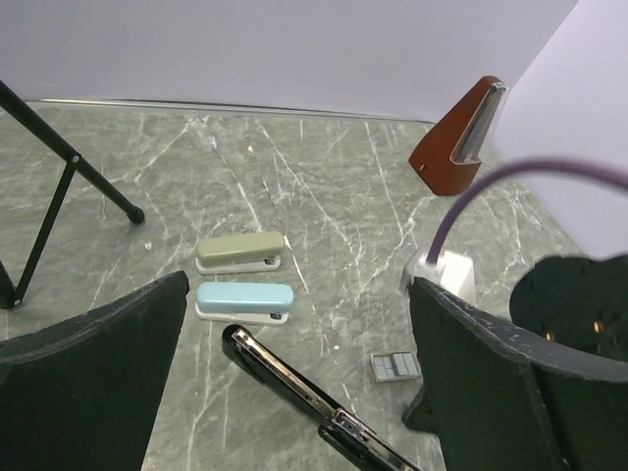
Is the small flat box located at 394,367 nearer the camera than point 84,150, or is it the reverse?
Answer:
I'd say the small flat box located at 394,367.
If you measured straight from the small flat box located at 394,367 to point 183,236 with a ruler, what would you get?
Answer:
The distance is about 30.6cm.
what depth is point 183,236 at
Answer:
49.0cm, roughly.
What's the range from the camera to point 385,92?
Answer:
Roughly 80.9cm.
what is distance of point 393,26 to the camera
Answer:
The depth is 69.0cm.
